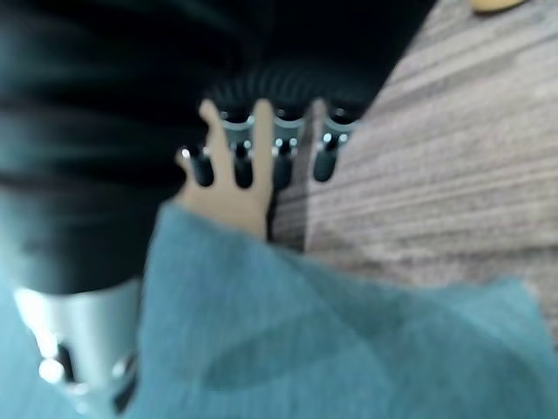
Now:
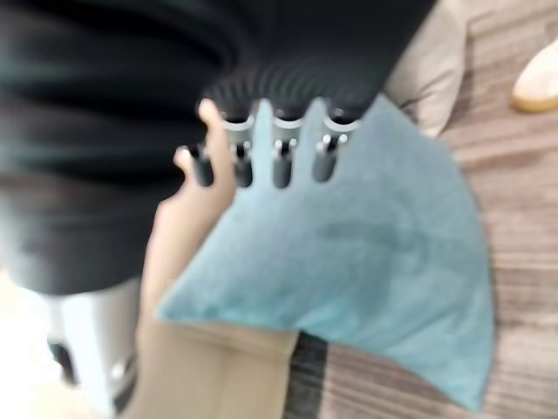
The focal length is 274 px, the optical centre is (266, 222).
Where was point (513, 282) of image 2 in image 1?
[513, 202]
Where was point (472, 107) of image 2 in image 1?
[428, 30]
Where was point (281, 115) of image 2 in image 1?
on the gripper
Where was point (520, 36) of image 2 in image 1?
out of view
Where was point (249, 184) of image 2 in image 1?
on the gripper
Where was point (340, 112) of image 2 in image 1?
on the gripper
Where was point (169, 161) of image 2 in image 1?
on the gripper
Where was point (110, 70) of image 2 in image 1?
on the gripper
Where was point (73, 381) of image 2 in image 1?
on the gripper
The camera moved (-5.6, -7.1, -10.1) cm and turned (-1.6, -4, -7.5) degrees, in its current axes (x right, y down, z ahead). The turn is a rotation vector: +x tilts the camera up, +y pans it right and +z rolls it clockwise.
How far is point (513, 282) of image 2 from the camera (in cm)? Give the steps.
Match in image 1: (513, 202)
Lens distortion: small
Without the rotation = (513, 202) rotated by (1.6, 4, 7.5) degrees = (551, 229)
Shift in y = 229 - 282 = -53 px
Pixels from centre = 229 - 222 = 7 px
Depth = (focal length * move down - pixels from centre * move ahead) / shift = (274 * (-7.1) - 7 * (-10.1)) / (-53) = (-1945.4 - (-70.7)) / (-53) = -1874.7 / (-53) = 35.4 cm
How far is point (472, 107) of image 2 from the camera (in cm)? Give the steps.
Match in image 1: (428, 30)
Lens distortion: small
Without the rotation = (428, 30) rotated by (1.6, 4, 7.5) degrees = (485, 34)
Shift in y = 34 - 107 = -73 px
Pixels from centre = 34 - 222 = -188 px
Depth = (focal length * move down - pixels from centre * move ahead) / shift = (274 * (-7.1) - (-188) * (-10.1)) / (-73) = (-1945.4 - 1898.8) / (-73) = -3844.2 / (-73) = 52.7 cm
